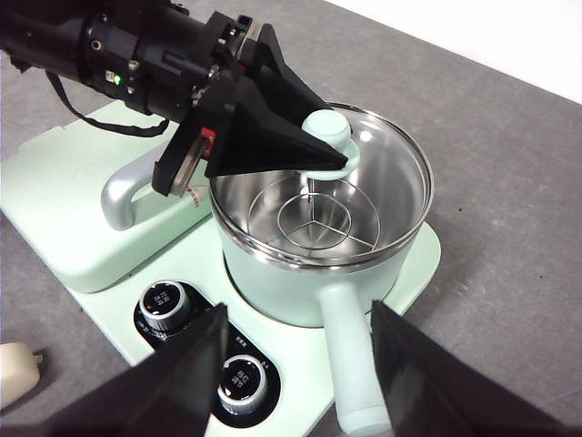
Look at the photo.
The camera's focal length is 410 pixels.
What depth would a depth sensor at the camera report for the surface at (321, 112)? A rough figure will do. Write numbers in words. eleven inches
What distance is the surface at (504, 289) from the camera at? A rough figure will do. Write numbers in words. sixteen inches
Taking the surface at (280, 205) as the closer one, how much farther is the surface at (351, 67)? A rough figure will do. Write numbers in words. eleven inches
